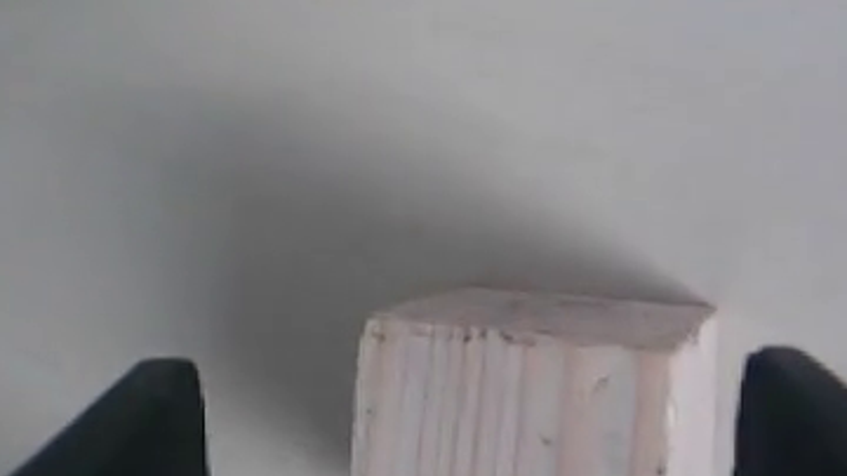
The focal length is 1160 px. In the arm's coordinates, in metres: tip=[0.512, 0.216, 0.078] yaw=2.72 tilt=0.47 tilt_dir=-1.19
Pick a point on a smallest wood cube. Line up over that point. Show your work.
Smallest wood cube: at (532, 451)
Spot straight below the gripper: (595, 328)
Gap right in the image ≈ -0.008 m
Gap up in the image ≈ -0.018 m
Image right, in the arm's axes = (cos(yaw), sin(yaw)) = (cos(2.72), sin(2.72)) = (-0.912, 0.409)
Image up, in the arm's axes = (-sin(yaw), cos(yaw)) = (-0.409, -0.912)
Move = gap right · image right + gap up · image up = -0.008 · (-0.912, 0.409) + (-0.018) · (-0.409, -0.912) = (0.015, 0.013) m
Goal = tip + move = (0.512, 0.216) + (0.015, 0.013) = (0.527, 0.229) m
Distance to move = √(0.015² + 0.013²) = 0.01985 m
Lined up to begin with (within 0.02 m)? 0.01985 < 0.02, so yes
